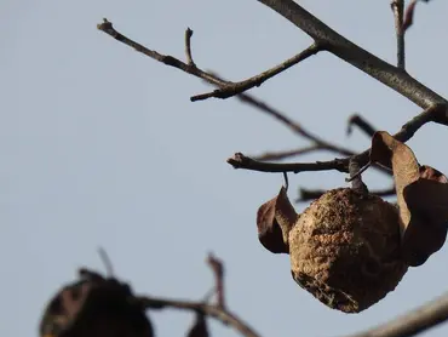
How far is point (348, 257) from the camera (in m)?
2.589
